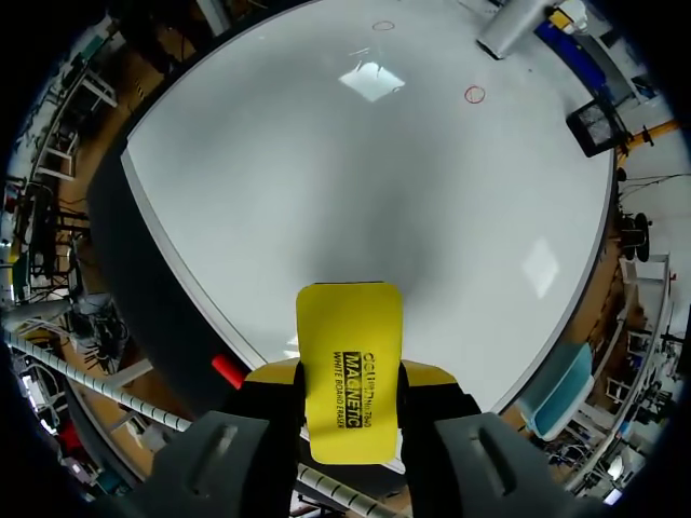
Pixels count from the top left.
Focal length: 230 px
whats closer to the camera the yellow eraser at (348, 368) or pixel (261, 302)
yellow eraser at (348, 368)
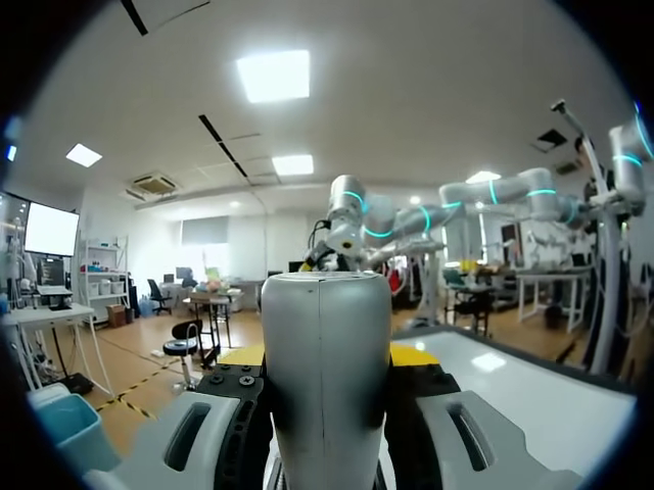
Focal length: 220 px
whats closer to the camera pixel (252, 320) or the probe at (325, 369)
probe at (325, 369)
